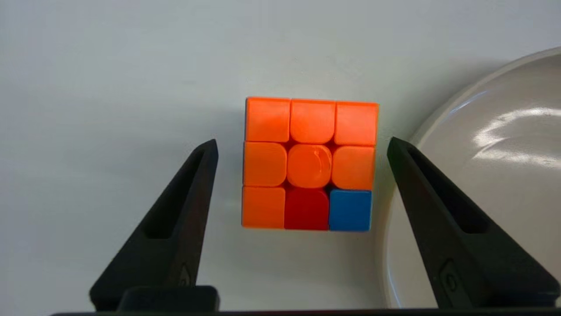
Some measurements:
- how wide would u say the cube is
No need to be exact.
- 6cm
